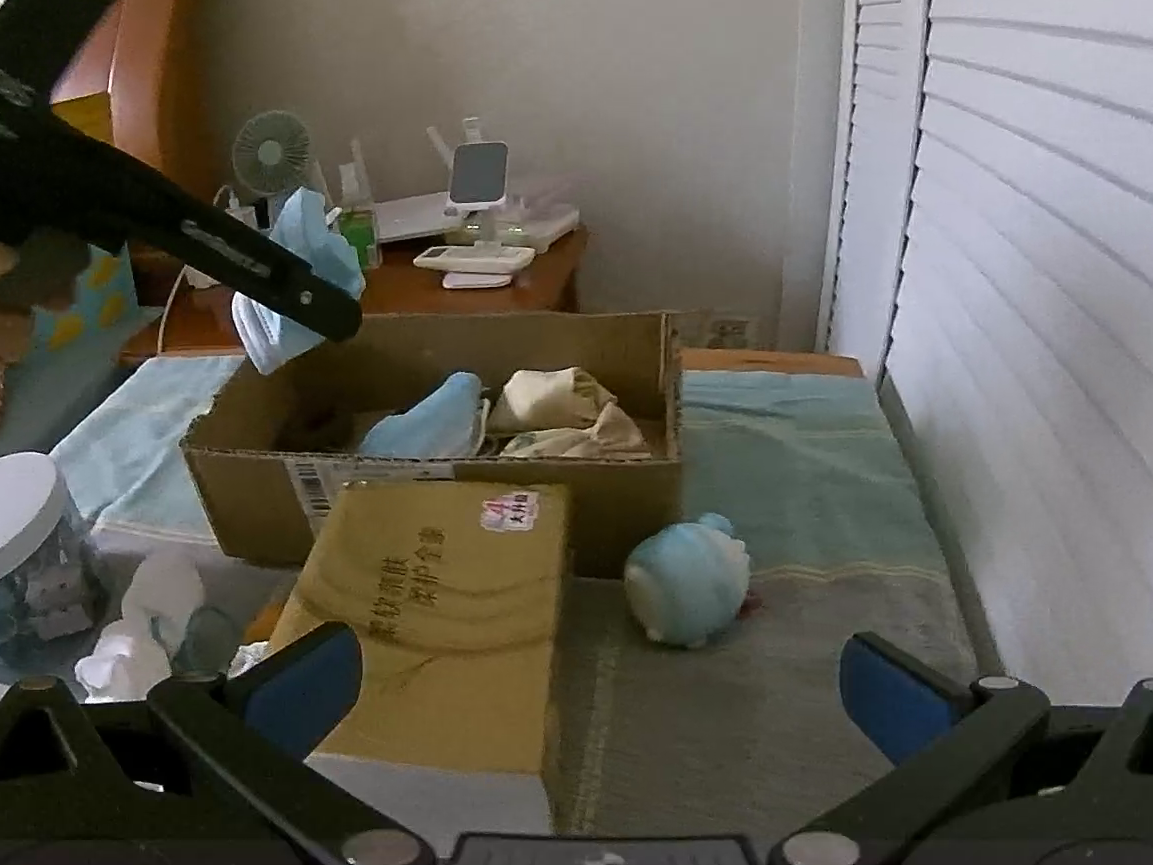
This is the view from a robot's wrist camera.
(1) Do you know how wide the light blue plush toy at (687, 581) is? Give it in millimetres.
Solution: The real width of the light blue plush toy at (687, 581) is roughly 51 millimeters.
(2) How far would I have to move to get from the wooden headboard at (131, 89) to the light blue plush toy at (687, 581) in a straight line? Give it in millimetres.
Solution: The distance from the wooden headboard at (131, 89) to the light blue plush toy at (687, 581) is 963 millimeters.
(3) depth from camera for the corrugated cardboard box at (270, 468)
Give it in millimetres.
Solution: The corrugated cardboard box at (270, 468) lies at roughly 300 millimeters from the camera.
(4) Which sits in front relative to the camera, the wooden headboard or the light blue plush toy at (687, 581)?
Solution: Checking the wooden headboard against the light blue plush toy at (687, 581), the one with less depth is the light blue plush toy.
